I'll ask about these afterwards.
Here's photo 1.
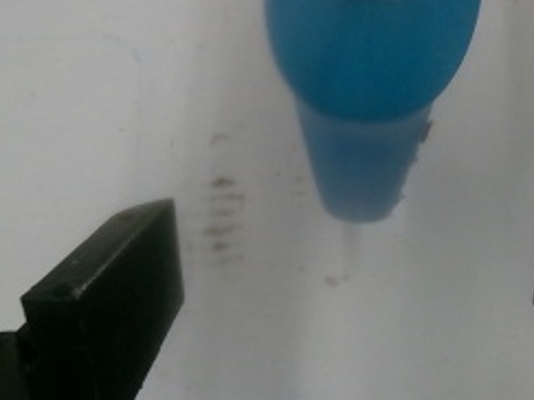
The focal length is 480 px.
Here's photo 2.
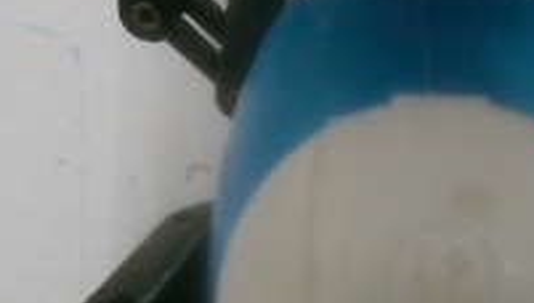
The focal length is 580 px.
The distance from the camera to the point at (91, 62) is 33.5 centimetres.
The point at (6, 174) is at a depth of 33.1 centimetres.
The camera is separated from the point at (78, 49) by 33.8 centimetres.
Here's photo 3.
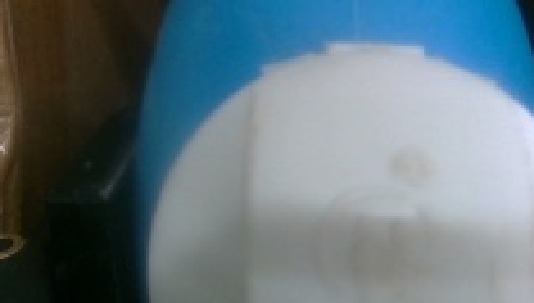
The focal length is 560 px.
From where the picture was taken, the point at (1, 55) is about 7.2 centimetres away.
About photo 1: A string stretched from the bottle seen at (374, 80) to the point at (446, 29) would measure 1.9 centimetres.
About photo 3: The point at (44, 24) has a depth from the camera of 8.6 centimetres.
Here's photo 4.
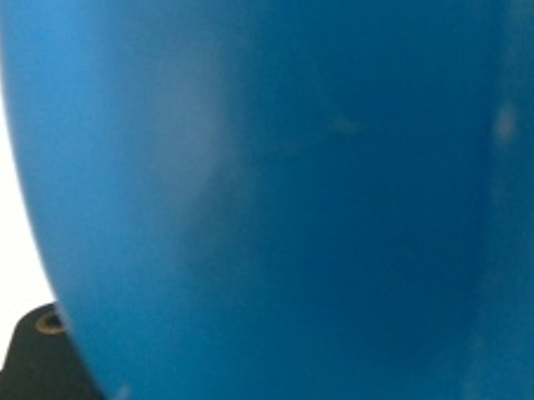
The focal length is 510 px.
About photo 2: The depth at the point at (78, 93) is 33.3 centimetres.
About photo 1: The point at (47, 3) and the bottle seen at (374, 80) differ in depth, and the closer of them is the bottle seen at (374, 80).
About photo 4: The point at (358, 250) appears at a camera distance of 5.0 centimetres.
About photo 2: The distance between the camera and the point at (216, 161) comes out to 31.1 centimetres.
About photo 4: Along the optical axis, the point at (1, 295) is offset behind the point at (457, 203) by 18.3 centimetres.
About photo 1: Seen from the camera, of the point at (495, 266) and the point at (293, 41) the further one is the point at (495, 266).
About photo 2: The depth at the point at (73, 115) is 33.1 centimetres.
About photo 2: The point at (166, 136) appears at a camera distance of 31.9 centimetres.
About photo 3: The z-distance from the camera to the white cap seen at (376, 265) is 5.4 centimetres.
